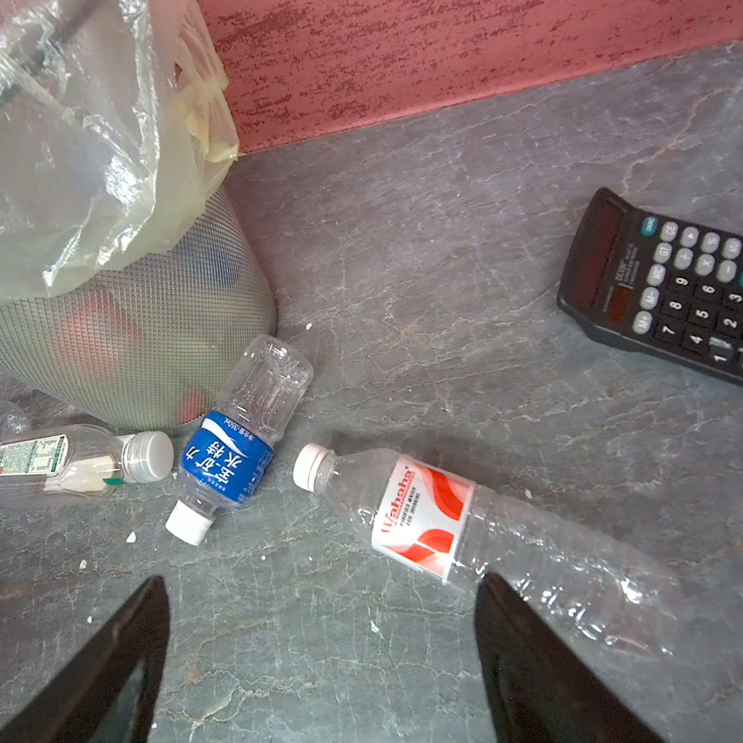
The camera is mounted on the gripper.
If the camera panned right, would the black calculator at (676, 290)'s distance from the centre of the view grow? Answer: No.
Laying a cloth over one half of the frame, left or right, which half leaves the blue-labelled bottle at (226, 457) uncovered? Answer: Right.
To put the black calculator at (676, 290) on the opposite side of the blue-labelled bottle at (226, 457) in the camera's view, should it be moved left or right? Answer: Left.
